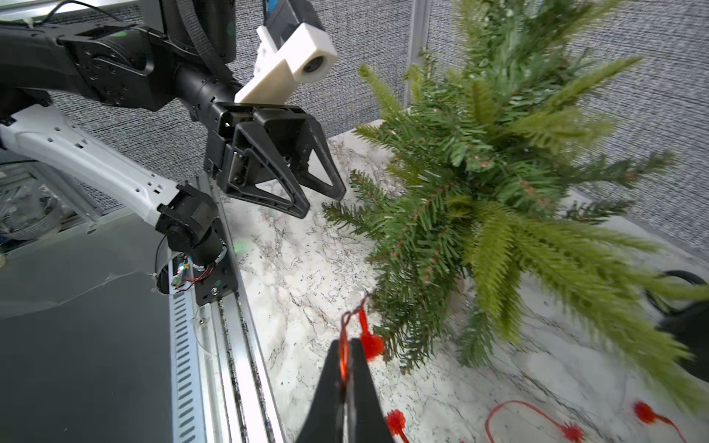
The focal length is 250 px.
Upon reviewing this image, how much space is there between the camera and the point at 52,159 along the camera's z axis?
1.107 ft

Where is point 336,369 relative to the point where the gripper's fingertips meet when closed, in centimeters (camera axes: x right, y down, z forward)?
(-0.3, -0.5, -1.6)

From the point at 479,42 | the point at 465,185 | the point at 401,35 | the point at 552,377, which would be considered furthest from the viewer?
the point at 401,35

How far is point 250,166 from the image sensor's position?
208 millimetres

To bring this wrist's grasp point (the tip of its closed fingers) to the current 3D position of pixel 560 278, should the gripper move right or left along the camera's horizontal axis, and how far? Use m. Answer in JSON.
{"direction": "right", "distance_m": 0.126}

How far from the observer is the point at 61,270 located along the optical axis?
540 millimetres

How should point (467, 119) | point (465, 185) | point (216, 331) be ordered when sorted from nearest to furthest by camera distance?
1. point (467, 119)
2. point (465, 185)
3. point (216, 331)

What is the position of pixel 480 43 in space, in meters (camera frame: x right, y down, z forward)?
(0.108, -0.128, 0.198)

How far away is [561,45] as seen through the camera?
17.6cm

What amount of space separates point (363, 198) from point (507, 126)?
0.15 meters

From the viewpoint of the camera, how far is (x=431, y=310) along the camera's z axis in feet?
0.80

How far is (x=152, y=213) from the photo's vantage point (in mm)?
392

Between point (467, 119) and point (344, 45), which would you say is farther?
point (344, 45)

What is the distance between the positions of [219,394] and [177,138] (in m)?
0.59

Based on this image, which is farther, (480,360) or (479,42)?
(480,360)

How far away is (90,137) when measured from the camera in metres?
0.35

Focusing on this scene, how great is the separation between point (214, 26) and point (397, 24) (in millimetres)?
742

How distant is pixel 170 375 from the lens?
1.235 feet

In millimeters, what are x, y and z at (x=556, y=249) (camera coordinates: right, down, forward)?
(139, 21, 162)

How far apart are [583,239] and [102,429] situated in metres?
0.58

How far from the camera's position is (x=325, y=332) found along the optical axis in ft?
1.31

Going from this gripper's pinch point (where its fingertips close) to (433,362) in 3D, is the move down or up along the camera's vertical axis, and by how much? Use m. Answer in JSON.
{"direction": "down", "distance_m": 0.147}

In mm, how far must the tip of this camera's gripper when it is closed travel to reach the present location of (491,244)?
129

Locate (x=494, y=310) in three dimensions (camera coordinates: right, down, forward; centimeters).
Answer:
(9.0, 5.4, 15.0)

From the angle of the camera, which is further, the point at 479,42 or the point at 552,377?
the point at 552,377

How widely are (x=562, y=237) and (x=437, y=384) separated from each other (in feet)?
0.89

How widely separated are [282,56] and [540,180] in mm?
197
